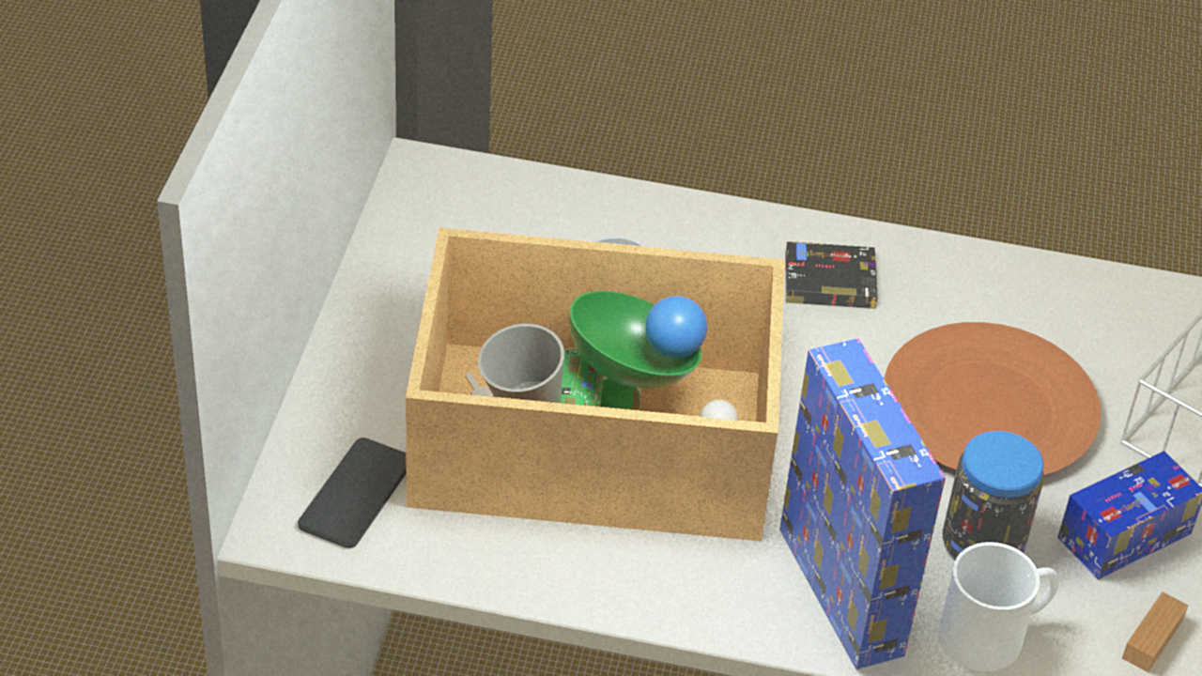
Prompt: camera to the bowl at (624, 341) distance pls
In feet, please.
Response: Around 8.5 ft

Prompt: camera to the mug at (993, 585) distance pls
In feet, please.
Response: Around 8.1 ft

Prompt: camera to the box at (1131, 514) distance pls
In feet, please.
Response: Around 8.2 ft

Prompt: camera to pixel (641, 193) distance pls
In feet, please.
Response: Around 9.6 ft

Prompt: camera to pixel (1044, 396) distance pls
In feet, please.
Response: Around 8.9 ft

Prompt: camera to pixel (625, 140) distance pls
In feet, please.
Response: Around 14.4 ft

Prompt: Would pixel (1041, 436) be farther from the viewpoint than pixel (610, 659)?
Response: No

